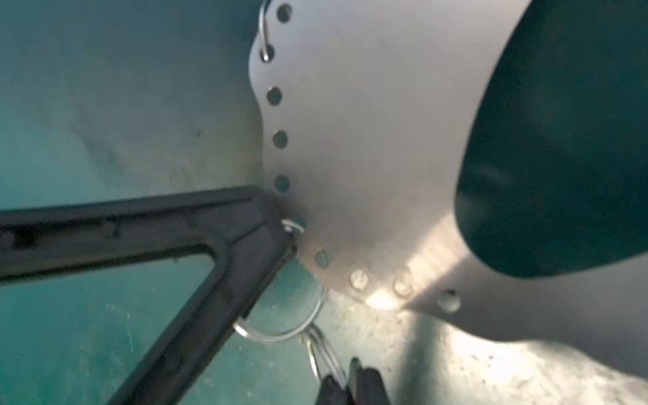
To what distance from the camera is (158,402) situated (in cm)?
8.5

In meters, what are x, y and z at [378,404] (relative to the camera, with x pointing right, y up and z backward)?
(0.010, -0.033, -0.086)

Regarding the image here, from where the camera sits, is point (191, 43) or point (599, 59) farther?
point (191, 43)

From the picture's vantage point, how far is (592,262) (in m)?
0.105

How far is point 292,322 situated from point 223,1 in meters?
0.099

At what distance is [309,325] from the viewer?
15.0cm

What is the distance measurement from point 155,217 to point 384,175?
5.4cm

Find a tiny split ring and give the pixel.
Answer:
(318,355)

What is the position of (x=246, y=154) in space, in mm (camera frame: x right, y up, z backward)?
(-25, 15, -147)

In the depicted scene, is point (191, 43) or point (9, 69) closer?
point (191, 43)

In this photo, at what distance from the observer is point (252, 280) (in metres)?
0.096

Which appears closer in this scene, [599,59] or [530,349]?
[599,59]

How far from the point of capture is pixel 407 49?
0.102 metres

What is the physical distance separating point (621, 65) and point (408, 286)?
0.227ft

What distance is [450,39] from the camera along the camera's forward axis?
98 mm

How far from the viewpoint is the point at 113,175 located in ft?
0.596

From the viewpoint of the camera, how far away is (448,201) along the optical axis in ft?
0.362

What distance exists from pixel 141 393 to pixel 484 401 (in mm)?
87
